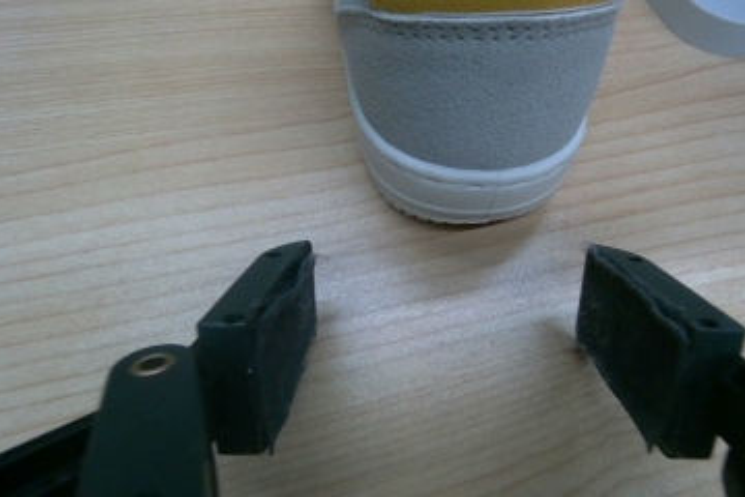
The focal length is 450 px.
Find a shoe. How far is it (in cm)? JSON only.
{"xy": [474, 71], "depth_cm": 8.3}
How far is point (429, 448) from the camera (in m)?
0.095
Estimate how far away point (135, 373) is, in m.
0.060
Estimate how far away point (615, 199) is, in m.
0.128
